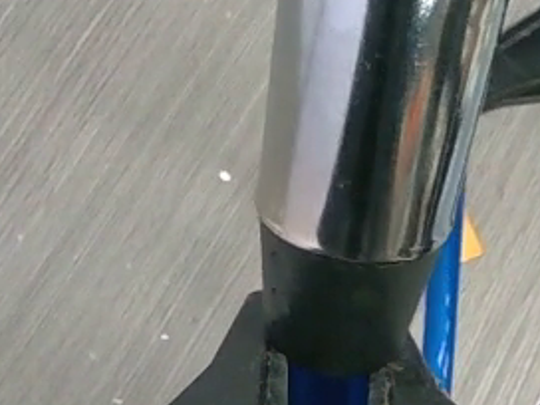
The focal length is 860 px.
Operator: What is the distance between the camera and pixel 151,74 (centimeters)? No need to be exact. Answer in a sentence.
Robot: Relative to the camera, pixel 151,74 sits at a depth of 42 cm.
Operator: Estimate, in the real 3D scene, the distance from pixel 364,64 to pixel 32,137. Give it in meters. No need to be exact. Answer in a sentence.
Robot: distance from pixel 364,64 to pixel 32,137 is roughly 0.34 m
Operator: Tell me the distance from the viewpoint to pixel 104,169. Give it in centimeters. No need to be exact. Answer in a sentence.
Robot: Relative to the camera, pixel 104,169 sits at a depth of 41 cm.
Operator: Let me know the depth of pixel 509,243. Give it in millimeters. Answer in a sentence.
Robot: Along the camera's viewing axis, pixel 509,243 is 427 mm out.
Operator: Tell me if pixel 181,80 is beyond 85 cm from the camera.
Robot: No
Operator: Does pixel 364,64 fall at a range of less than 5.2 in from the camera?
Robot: Yes
